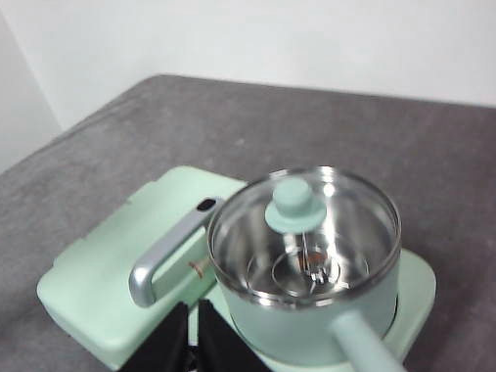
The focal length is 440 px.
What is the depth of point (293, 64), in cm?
83.6
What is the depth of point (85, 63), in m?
1.28
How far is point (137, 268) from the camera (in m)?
0.41
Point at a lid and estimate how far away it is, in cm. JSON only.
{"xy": [305, 236], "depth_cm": 36.5}
